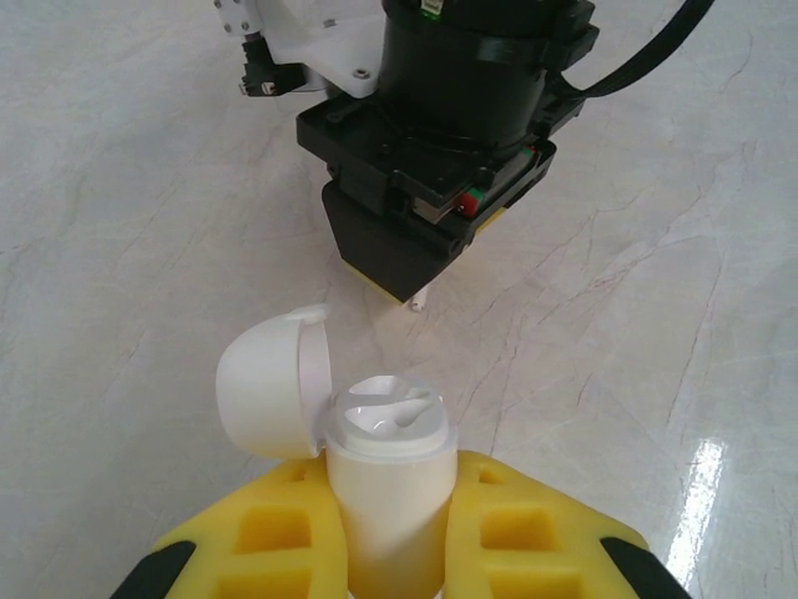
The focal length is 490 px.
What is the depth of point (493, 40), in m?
0.133
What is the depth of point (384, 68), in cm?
16.2
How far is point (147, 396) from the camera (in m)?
0.231
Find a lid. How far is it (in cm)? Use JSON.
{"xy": [272, 374], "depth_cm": 6.6}
